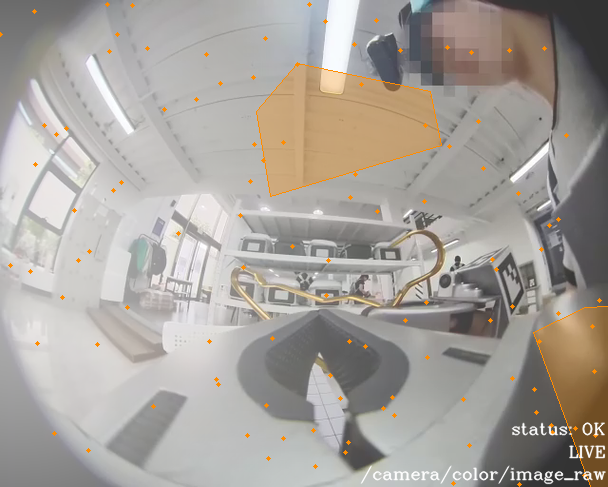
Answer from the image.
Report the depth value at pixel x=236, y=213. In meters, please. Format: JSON {"estimate_m": 1.34}
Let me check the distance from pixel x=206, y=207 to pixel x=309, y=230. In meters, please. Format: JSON {"estimate_m": 5.02}
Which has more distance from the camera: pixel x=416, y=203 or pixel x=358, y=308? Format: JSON {"estimate": "pixel x=416, y=203"}
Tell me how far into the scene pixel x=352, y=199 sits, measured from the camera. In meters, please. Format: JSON {"estimate_m": 2.29}
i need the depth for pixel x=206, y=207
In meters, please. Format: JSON {"estimate_m": 4.62}
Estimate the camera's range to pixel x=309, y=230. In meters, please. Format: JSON {"estimate_m": 1.73}
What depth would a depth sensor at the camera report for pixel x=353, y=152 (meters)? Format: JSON {"estimate_m": 1.72}
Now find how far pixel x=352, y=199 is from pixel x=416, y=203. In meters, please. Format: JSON {"estimate_m": 1.26}
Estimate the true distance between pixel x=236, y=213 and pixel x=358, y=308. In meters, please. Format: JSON {"estimate_m": 1.46}
